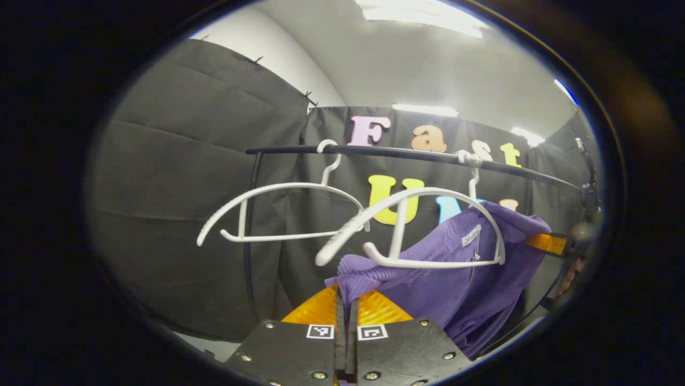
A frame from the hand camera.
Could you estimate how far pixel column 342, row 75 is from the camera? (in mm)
1966
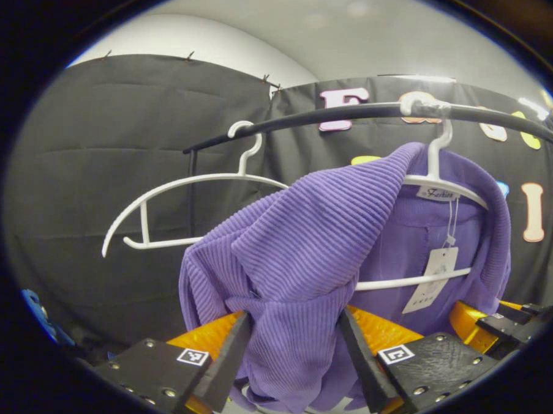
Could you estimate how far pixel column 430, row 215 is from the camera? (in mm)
147
